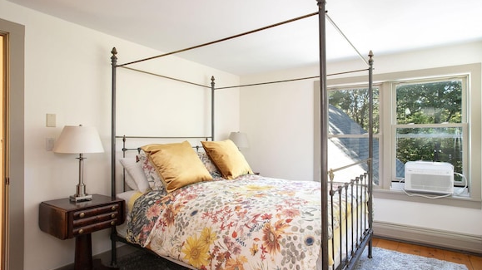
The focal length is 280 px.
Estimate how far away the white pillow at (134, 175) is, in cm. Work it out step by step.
Edges: (128, 157), (142, 192)
Actual size ≈ 35.5 cm
Apparent size = sqrt((142 - 128)^2 + (192 - 157)^2) = 38 px
Depth = focal length * actual size / apparent size = 280 * 35.5 / 38 = 261.6 cm
